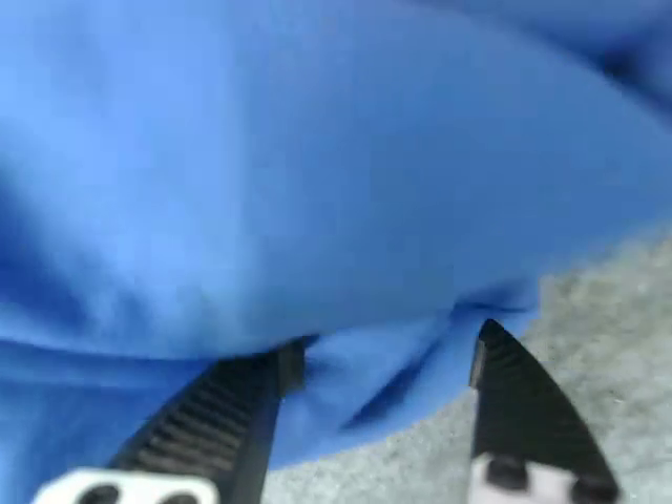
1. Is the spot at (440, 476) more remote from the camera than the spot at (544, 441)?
yes
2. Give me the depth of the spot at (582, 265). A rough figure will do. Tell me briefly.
That's 16 cm.
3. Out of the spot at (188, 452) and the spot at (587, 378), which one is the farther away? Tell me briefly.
The spot at (587, 378), I'd say.
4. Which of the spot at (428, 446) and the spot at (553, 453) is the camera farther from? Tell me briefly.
That would be the spot at (428, 446).
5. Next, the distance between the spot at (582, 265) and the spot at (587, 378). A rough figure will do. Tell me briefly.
That's roughly 5 cm.
